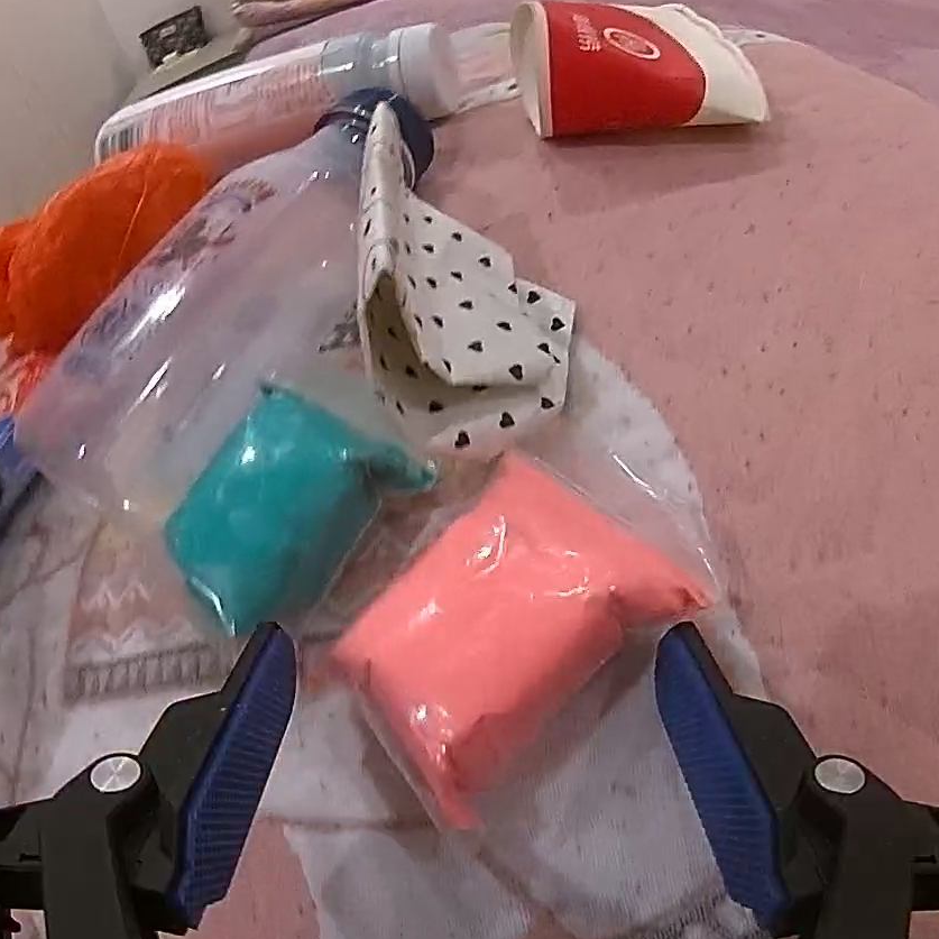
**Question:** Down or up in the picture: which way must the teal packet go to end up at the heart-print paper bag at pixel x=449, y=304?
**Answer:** up

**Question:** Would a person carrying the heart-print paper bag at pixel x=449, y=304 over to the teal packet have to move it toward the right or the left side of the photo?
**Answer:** left

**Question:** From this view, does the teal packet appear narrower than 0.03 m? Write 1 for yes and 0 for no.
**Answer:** 0

